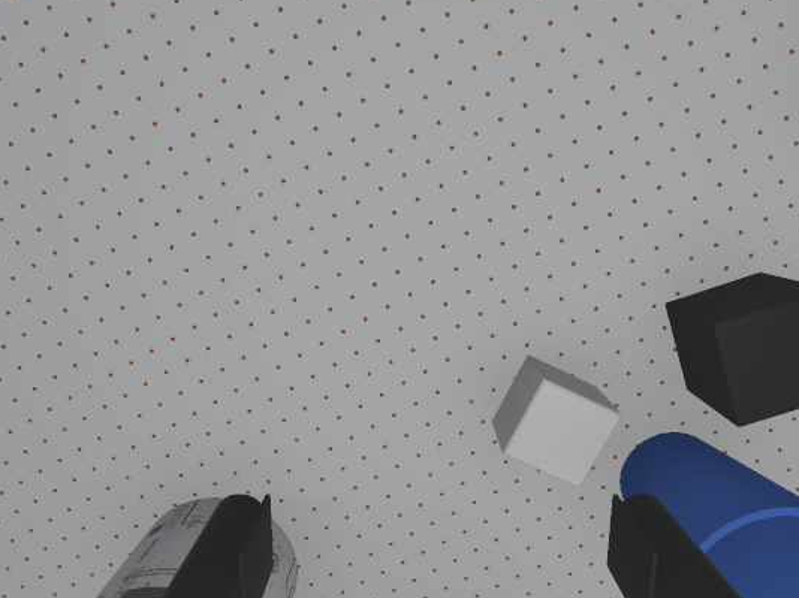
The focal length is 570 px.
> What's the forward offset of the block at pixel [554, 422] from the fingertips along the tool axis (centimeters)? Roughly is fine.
7cm along the approach axis.
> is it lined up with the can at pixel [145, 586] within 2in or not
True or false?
False
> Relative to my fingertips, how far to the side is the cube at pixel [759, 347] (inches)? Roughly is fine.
Best guess: 5in to the right.
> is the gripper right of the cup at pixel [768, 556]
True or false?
False
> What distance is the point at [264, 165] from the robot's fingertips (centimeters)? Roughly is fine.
approx 16cm
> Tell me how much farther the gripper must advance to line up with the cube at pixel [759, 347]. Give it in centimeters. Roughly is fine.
6cm.
